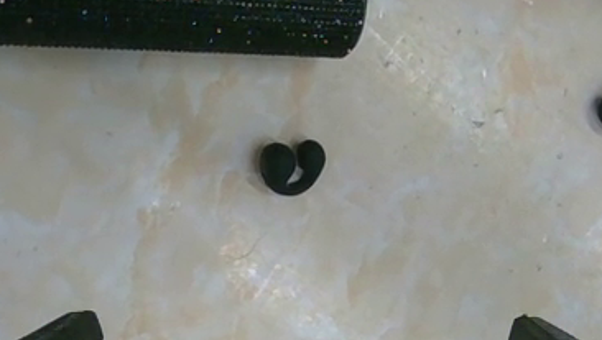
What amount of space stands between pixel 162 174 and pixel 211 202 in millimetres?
22

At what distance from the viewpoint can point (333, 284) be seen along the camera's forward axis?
0.302m

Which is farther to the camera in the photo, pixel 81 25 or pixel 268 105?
pixel 268 105

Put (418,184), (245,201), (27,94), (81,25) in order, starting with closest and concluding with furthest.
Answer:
(81,25) → (27,94) → (245,201) → (418,184)

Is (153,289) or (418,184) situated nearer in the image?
(153,289)

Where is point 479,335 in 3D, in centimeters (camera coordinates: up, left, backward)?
(-7.7, -8.3, -32.4)

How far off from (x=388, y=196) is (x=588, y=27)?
0.122 meters

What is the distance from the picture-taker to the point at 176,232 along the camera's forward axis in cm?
28.1

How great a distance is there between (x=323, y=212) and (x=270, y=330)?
54mm

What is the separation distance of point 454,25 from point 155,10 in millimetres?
133

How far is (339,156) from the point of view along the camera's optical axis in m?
0.299

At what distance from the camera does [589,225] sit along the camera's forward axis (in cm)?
33.8

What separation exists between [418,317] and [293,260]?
0.065m

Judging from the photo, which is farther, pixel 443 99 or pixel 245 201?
pixel 443 99

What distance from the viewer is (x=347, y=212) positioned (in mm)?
302

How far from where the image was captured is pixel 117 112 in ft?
0.893

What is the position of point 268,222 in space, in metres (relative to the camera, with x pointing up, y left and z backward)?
(-0.022, 0.013, -0.292)

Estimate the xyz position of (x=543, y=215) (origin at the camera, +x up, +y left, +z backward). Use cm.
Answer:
(-2.2, -11.3, -33.0)

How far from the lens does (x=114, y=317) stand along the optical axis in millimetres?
276

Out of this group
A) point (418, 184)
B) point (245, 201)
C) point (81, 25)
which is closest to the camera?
point (81, 25)

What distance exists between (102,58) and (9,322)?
0.106 meters

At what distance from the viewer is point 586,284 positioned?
340 mm

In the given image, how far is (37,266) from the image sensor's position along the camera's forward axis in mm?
266
